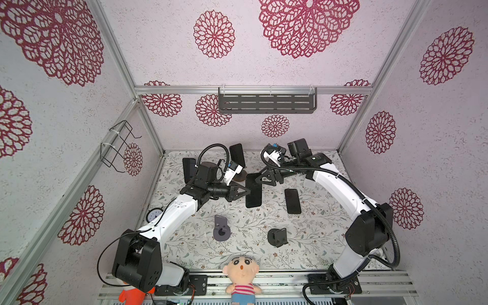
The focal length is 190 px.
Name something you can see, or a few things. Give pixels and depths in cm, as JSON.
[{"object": "front left grey round stand", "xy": [222, 231], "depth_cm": 84.6}, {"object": "front right black stand", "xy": [275, 234], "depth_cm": 80.3}]
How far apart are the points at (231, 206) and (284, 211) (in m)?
0.273
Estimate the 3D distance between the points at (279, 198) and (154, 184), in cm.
72.0
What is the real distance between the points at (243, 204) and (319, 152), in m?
0.634
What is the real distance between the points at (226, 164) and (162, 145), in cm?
73.0
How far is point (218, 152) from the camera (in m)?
1.237
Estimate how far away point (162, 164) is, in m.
1.197
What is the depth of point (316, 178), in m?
0.594
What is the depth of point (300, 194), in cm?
103.7
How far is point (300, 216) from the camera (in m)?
0.947
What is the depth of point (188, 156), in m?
1.211
